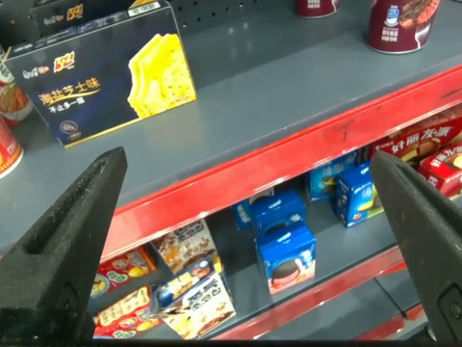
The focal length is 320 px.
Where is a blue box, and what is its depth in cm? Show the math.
Position in the image: (98, 82)
Endpoints: (32, 99), (182, 45)
Size in pixels = √((182 - 32)² + (99 - 45)²) = 159 px
True size ≈ 15.5 cm
Distance from the camera = focal length · true size / size in pixels = 320 · 15.5 / 159 = 31.2 cm
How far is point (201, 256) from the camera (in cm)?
66.2
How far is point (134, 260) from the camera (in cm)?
63.0
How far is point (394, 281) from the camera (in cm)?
99.5
